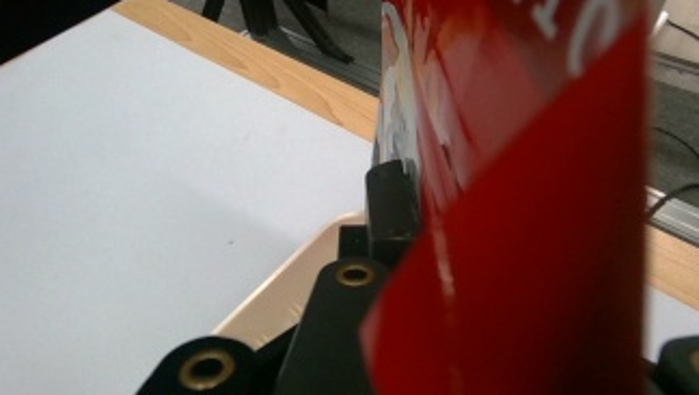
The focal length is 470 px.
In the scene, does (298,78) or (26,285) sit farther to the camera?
(298,78)

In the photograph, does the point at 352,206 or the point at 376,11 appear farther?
the point at 376,11

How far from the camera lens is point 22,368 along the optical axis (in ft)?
0.966

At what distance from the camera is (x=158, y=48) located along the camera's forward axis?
0.476m

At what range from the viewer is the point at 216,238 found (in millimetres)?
337

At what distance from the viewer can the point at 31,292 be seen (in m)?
0.325

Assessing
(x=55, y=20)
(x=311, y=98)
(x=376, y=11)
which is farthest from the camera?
(x=376, y=11)

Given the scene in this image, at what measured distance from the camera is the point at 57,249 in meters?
0.343

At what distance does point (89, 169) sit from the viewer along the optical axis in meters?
0.386

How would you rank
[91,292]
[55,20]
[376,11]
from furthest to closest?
[376,11]
[55,20]
[91,292]

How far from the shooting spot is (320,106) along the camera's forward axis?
17.15 inches

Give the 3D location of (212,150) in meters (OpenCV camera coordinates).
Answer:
(-0.112, -0.039, 0.388)

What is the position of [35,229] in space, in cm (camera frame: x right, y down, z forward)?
(-23.3, 2.4, 35.5)

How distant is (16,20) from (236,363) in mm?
1057

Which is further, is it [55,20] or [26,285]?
[55,20]

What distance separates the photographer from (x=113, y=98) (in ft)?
1.432

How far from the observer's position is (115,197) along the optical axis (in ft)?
1.203

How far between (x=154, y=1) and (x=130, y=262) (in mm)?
378

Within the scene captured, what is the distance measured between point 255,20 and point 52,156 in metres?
1.211

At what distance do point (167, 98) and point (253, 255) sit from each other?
0.196 m

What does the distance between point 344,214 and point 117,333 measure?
16.4 centimetres

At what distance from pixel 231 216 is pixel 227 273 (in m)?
0.045

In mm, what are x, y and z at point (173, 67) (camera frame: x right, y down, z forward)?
(-171, -127, 456)
